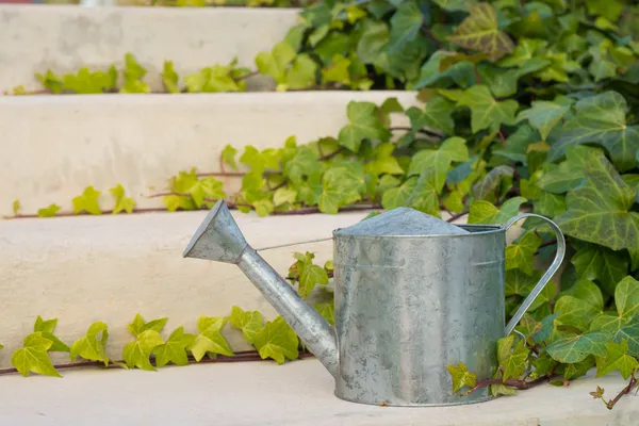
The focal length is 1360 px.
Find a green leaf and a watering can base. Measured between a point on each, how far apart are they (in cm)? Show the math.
Green leaf: pixel (601, 208), depth: about 149.7 cm
Watering can base: pixel (425, 405), depth: about 131.4 cm
Gap in the image plane: about 28.3 cm
Depth gap = 149.7 - 131.4 = 18.3 cm
Distance = sqrt(gap in the image plane^2 + depth gap^2) = sqrt(28.3^2 + 18.3^2) = 33.7 cm
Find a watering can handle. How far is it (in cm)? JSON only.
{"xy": [544, 276], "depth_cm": 137.5}
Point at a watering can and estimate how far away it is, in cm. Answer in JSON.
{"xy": [394, 302], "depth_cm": 131.2}
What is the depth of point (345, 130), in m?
1.833
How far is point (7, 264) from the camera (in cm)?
151.6
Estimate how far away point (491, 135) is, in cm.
178.7
